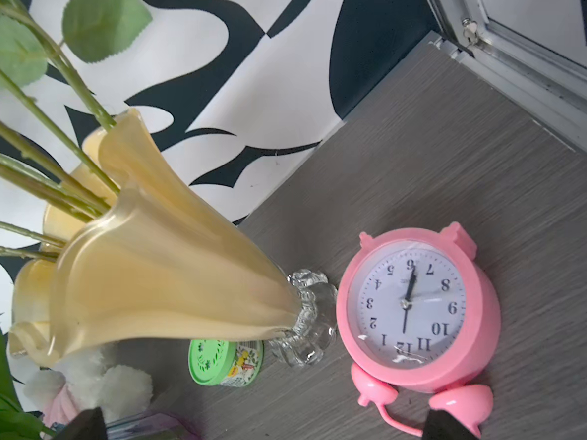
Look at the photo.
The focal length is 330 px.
(1) How far is the surface at (474, 186) from me, looking through this camera, in mm?
Solution: 279
(2) How much more distant than the surface at (68, 429) is the surface at (121, 316), in mm?
Solution: 90
(3) What's farther from the viewpoint: the surface at (384, 162) or the surface at (73, 270)?
Solution: surface at (384, 162)
